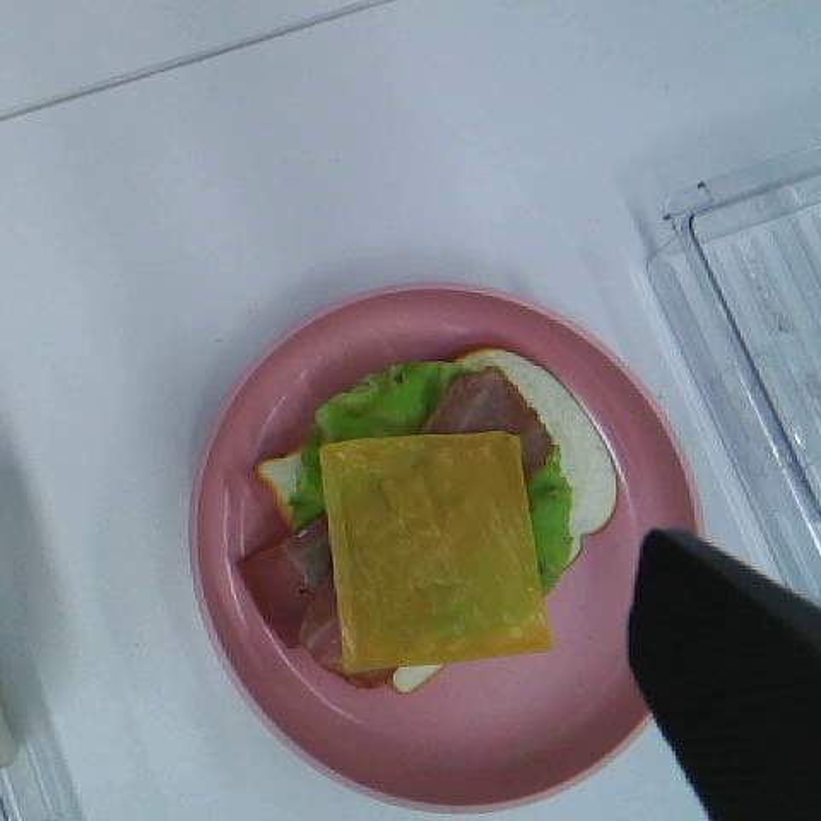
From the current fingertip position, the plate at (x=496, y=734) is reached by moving 8.5 cm right, 19.3 cm down and 17.4 cm forward.
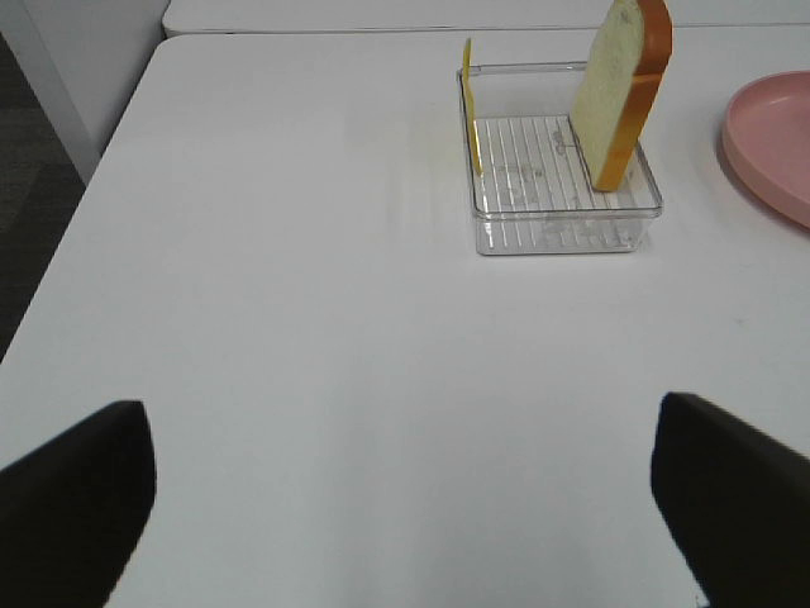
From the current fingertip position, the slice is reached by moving 16.8 cm right, 6.4 cm up and 37.2 cm forward.
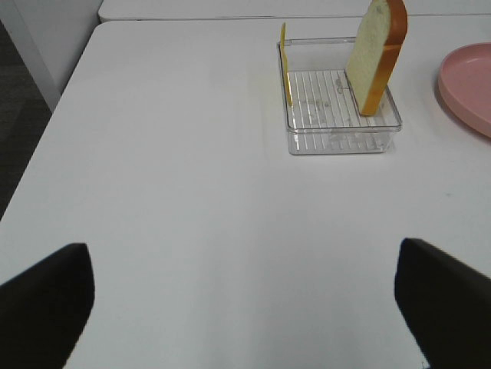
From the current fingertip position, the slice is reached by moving 16.8 cm right, 6.4 cm up and 37.2 cm forward.
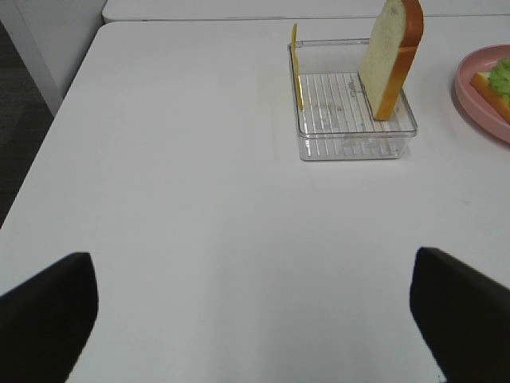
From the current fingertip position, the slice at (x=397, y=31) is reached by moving 16.8 cm right, 6.4 cm up and 37.3 cm forward.
